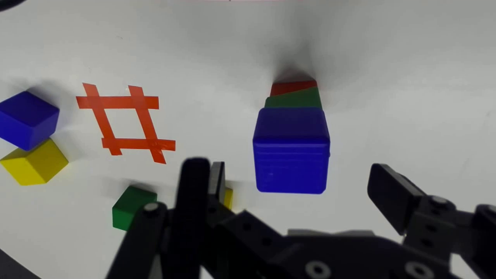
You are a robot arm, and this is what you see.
Ranking the plain blue-purple cube at pixel (291,140) and the green block at pixel (135,198) by depth, the farther comes out as the green block.
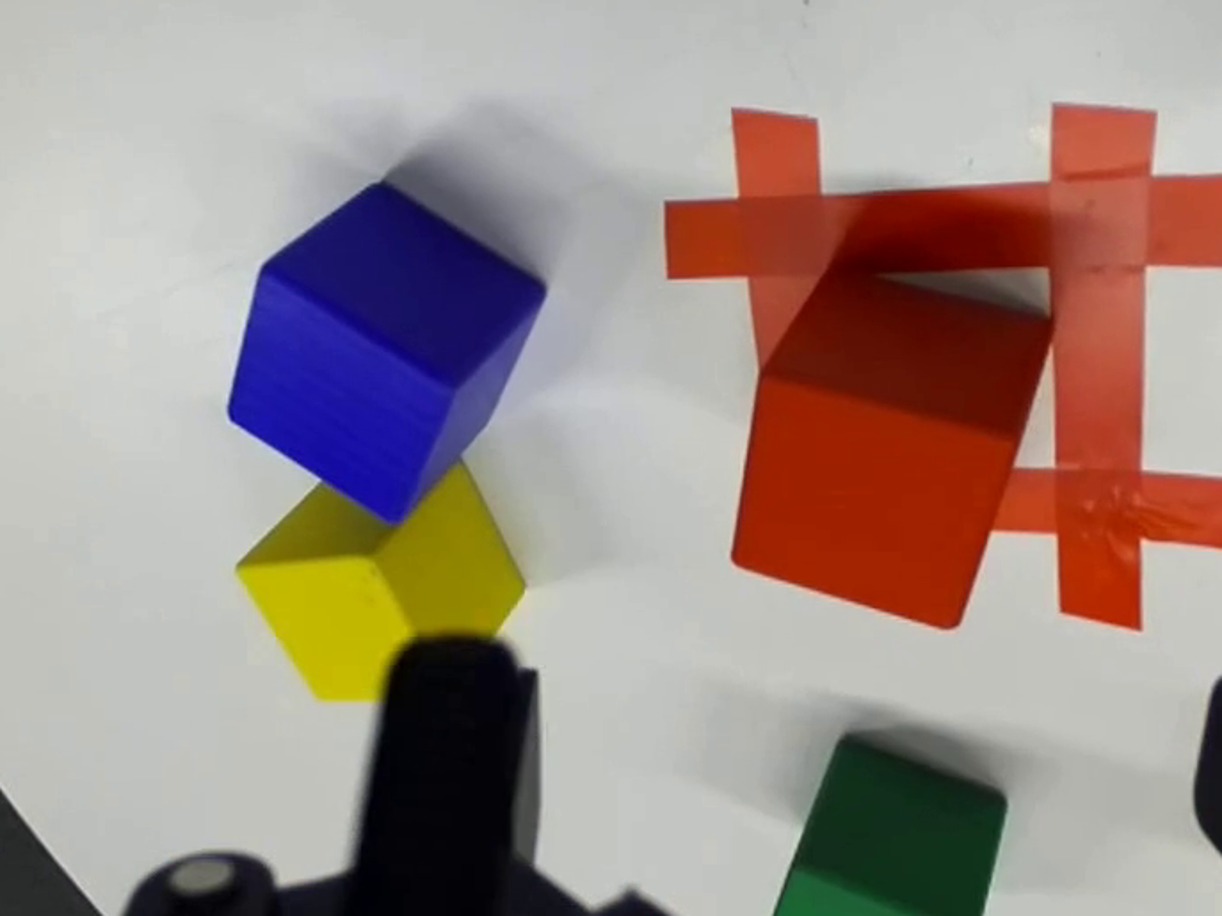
Ranking the yellow block at pixel (356,580) and the orange block at pixel (902,376) by depth, the farther comes out as the yellow block.
